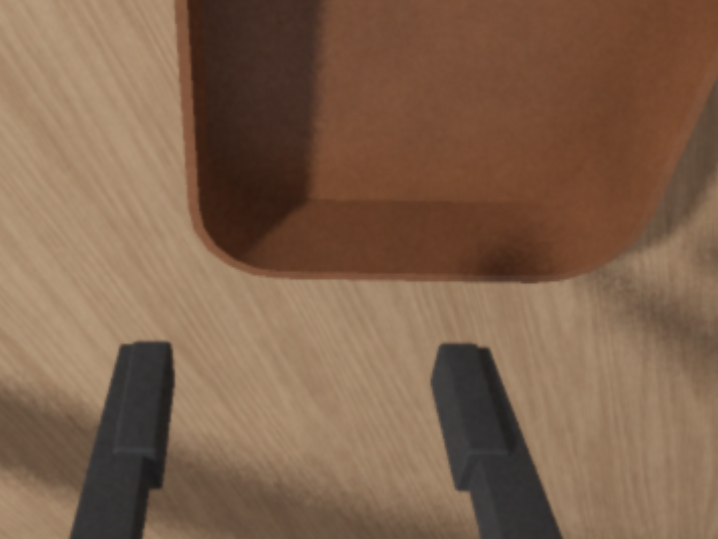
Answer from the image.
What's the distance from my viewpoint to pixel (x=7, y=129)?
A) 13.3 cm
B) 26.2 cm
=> B)
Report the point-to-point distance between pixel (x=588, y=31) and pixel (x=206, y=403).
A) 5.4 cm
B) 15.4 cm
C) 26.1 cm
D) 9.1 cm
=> C)
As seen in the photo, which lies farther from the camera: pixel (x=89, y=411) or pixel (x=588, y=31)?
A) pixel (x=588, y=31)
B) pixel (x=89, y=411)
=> B)
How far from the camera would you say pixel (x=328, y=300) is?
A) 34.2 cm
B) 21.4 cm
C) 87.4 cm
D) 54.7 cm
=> A)
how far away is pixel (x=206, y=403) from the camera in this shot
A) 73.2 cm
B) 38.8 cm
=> B)
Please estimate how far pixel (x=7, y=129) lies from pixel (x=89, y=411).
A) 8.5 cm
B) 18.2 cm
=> B)
